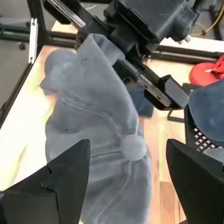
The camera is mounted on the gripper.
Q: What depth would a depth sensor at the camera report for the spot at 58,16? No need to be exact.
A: 22 centimetres
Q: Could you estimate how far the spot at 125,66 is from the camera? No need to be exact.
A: 20 centimetres
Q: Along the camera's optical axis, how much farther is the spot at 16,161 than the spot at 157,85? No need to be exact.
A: 29 centimetres
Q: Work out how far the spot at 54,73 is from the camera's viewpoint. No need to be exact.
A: 61 centimetres
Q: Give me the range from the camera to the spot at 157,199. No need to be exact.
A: 49 centimetres
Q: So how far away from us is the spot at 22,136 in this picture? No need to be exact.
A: 56 centimetres
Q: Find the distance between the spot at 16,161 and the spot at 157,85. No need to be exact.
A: 44 centimetres
